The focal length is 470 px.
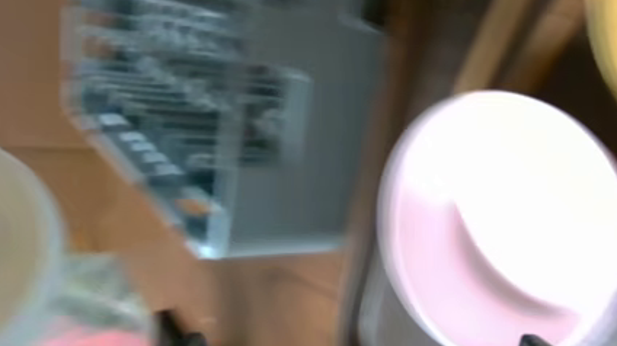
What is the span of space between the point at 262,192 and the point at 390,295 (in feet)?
0.36

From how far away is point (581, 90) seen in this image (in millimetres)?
207

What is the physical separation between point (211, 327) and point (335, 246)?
0.901 feet

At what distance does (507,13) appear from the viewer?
238 millimetres

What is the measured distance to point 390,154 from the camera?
308 millimetres

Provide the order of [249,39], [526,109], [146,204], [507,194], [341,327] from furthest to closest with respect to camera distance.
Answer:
[146,204]
[341,327]
[249,39]
[507,194]
[526,109]

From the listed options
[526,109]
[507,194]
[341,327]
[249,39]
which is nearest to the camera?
[526,109]

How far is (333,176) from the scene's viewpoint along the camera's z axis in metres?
0.33

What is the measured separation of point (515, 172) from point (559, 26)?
0.07 meters

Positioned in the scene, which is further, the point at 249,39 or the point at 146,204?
the point at 146,204

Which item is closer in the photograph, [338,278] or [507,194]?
[507,194]

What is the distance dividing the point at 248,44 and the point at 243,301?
0.30 m

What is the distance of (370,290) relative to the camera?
32.6 cm

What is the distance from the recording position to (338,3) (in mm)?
293

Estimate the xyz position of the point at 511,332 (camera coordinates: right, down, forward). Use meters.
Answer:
(0.097, 0.076, 0.213)

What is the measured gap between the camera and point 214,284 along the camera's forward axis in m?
0.55

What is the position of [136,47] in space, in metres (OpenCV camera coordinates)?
(-0.225, -0.165, 0.658)

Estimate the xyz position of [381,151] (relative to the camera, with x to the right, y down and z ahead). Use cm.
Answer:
(5.0, -1.4, 31.6)

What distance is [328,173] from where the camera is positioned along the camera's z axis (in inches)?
12.91

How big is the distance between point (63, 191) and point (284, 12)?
0.76 meters

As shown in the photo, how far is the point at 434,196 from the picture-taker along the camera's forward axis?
0.25 meters

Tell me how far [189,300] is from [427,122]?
1.557 ft

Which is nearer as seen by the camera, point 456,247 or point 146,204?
point 456,247
